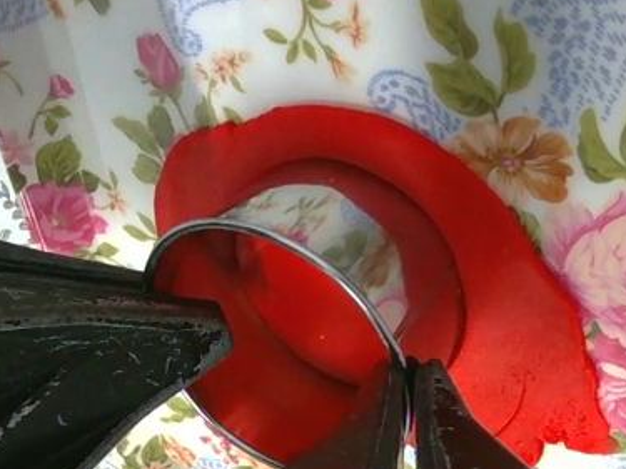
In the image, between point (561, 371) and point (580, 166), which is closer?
point (580, 166)

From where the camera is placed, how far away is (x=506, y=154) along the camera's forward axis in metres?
0.14

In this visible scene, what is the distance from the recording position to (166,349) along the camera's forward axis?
165 millimetres

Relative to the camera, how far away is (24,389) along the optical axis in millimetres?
147

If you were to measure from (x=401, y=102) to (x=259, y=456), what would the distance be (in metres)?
0.09

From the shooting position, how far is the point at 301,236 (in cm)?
14.5

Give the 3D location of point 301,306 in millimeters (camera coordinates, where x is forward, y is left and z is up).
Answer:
(183, 2, -18)

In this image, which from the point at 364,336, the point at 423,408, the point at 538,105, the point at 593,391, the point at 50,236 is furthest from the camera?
the point at 50,236

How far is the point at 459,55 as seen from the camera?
0.14 meters

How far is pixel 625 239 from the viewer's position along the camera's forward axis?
0.441 feet

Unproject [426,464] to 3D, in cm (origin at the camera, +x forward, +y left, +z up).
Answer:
(8.8, -1.4, -2.9)

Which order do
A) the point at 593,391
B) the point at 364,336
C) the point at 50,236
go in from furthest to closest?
the point at 50,236 > the point at 364,336 > the point at 593,391

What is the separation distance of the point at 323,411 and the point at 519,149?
0.09m

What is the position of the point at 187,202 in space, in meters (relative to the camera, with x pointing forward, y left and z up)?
(0.198, 0.032, 0.008)

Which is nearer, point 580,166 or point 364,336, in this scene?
point 580,166

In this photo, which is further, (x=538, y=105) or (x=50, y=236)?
(x=50, y=236)

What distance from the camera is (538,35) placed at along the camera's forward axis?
0.416 feet

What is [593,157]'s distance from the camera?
5.14 inches

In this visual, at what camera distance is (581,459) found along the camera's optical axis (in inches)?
6.51

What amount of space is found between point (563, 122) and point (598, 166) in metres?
0.01

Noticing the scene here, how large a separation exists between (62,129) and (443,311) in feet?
0.39

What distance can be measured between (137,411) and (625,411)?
0.11m

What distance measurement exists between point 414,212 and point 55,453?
91 mm
